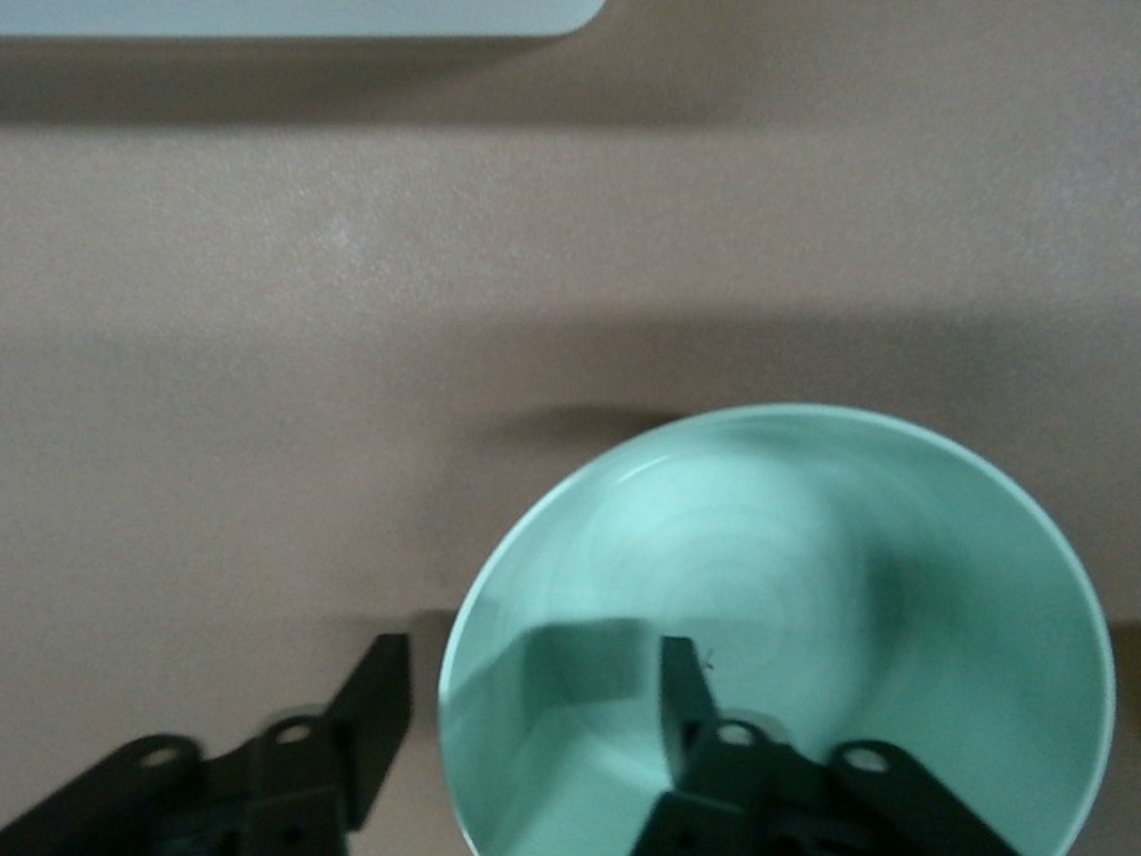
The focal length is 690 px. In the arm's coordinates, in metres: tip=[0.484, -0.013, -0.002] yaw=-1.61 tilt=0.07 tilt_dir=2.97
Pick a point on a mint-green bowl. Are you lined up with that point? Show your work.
Mint-green bowl: pixel (869, 587)
Where the gripper would land: (532, 697)
Offset right in the picture ≈ 0.080 m
Offset up in the picture ≈ 0.024 m
Picture right, in the arm's axes = (cos(yaw), sin(yaw)) = (cos(-1.61), sin(-1.61)) = (-0.039, -0.999)
Picture up, in the arm's axes = (-sin(yaw), cos(yaw)) = (0.999, -0.039)
Move = offset right × picture right + offset up × picture up = 0.080 × (-0.039, -0.999) + 0.024 × (0.999, -0.039) = (0.021, -0.081) m
Target = tip + move = (0.484, -0.013) + (0.021, -0.081) = (0.505, -0.094) m
Length of the move = √(0.021² + (-0.081)²) = 0.084 m
Lined up (within 0.02 m)? 0.084 ≥ 0.02, so no
